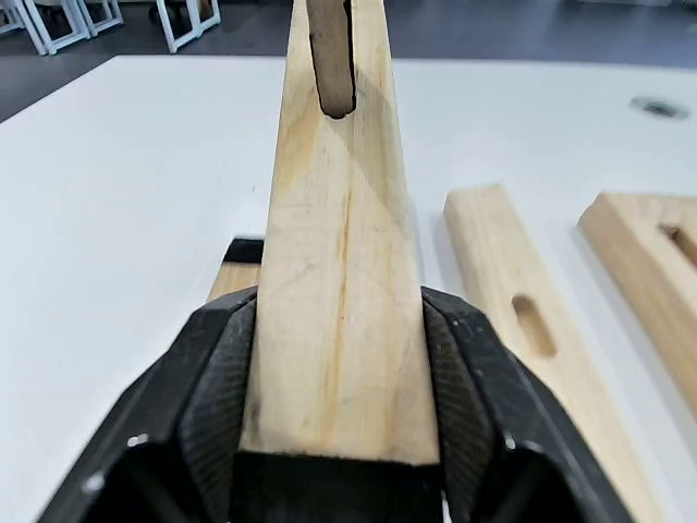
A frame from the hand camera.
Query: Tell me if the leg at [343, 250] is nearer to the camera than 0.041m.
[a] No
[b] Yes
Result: [a] No
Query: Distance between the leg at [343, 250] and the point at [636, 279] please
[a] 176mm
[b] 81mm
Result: [a] 176mm
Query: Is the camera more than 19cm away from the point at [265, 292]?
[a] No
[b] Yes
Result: [a] No
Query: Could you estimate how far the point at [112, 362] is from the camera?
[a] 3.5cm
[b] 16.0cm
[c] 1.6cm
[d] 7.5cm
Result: [b] 16.0cm
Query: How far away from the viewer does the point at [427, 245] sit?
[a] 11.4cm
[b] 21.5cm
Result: [b] 21.5cm
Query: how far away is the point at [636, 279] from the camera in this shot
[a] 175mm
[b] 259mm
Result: [a] 175mm
